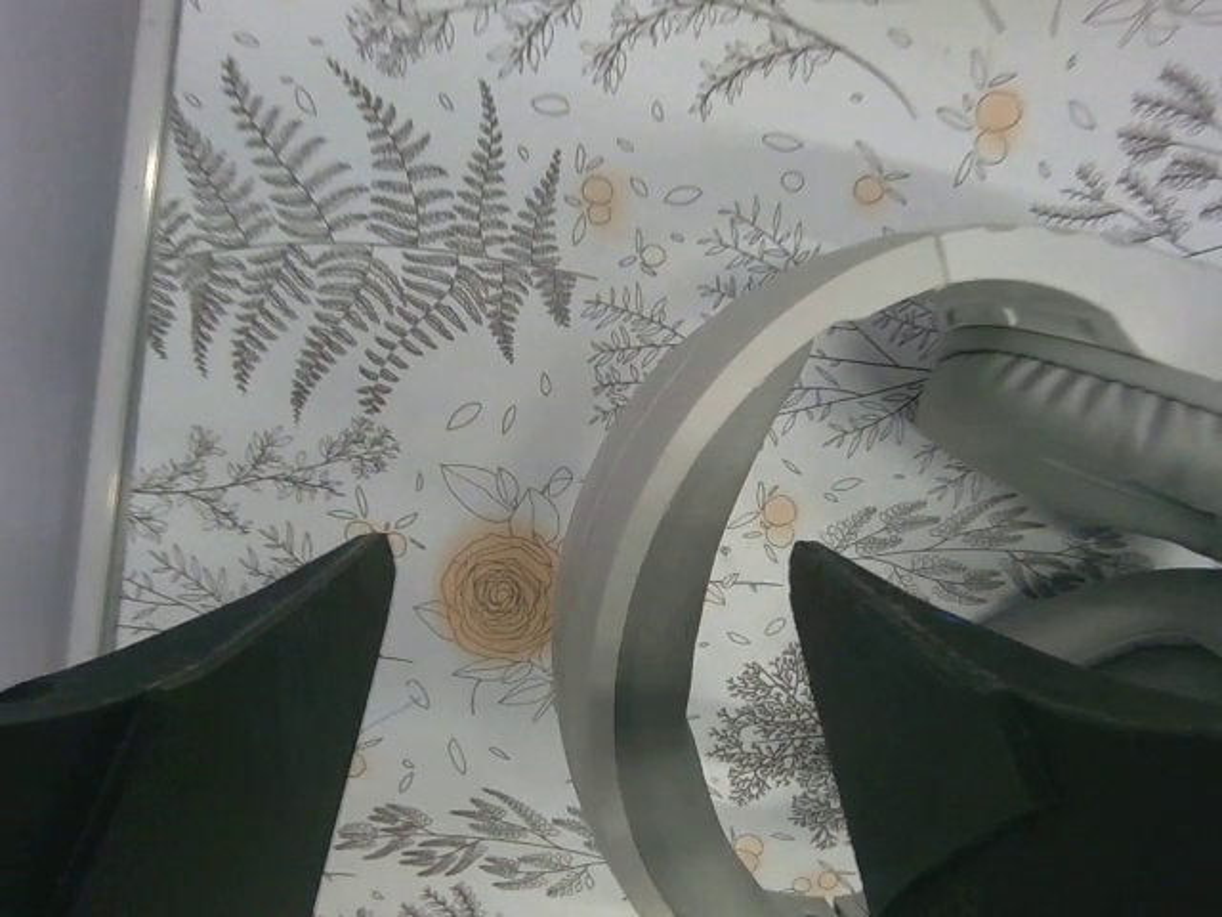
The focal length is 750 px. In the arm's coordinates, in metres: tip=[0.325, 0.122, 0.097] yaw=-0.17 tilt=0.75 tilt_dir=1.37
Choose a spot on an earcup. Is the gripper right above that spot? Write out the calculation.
Earcup: pixel (1104, 434)
Going straight down, the gripper lands at: (589, 555)
Error right in the picture ≈ 0.101 m
Error up in the picture ≈ 0.024 m
Picture right, in the arm's axes = (cos(yaw), sin(yaw)) = (cos(-0.17), sin(-0.17)) = (0.986, -0.169)
Picture up, in the arm's axes = (-sin(yaw), cos(yaw)) = (0.169, 0.986)
Move = error right · picture right + error up · picture up = 0.101 · (0.986, -0.169) + 0.024 · (0.169, 0.986) = (0.104, 0.007) m
Target = tip + move = (0.325, 0.122) + (0.104, 0.007) = (0.429, 0.129) m
Length of the move = √(0.104² + 0.007²) = 0.104 m
Lined up (within 0.02 m)? 0.104 ≥ 0.02, so no
